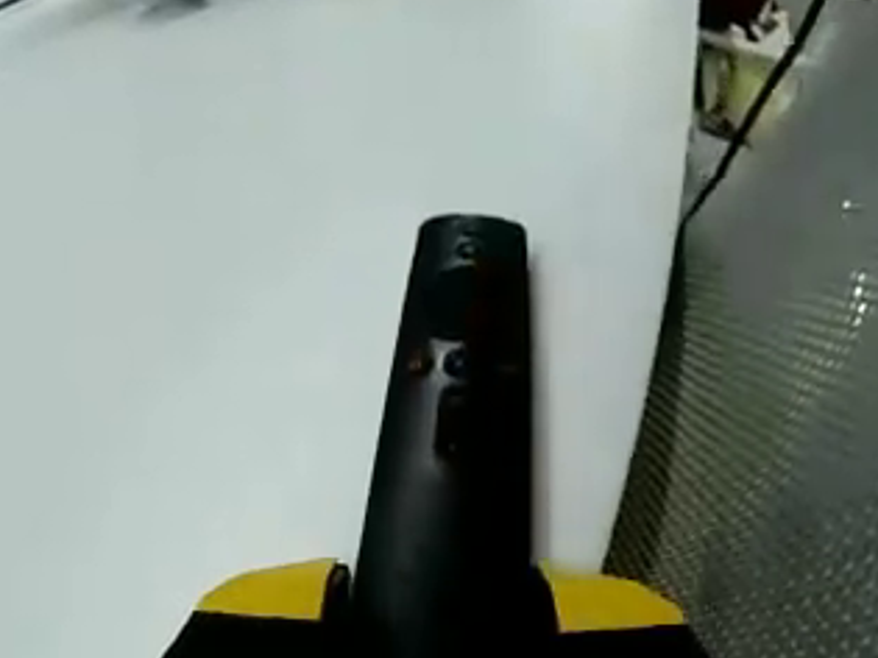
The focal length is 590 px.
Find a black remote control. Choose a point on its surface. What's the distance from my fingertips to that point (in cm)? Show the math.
Where the fingertips would meet: pixel (435, 498), depth ≈ 12.4 cm
Black remote control: pixel (444, 572), depth ≈ 10.4 cm
Ahead = object depth − fingertip depth = 10.4 − 12.4 = -2.0 cm
Right of the fingertips ≈ 0.2 cm
Down from the fingertips ≈ 0.8 cm
Straight-line distance = √(ahead² + right² + down²) = √((-2.0)² + 0.2² + 0.8²) = 2.2 cm
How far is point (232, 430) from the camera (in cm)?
15.6
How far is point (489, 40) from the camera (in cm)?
38.5
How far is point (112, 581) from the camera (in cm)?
11.8
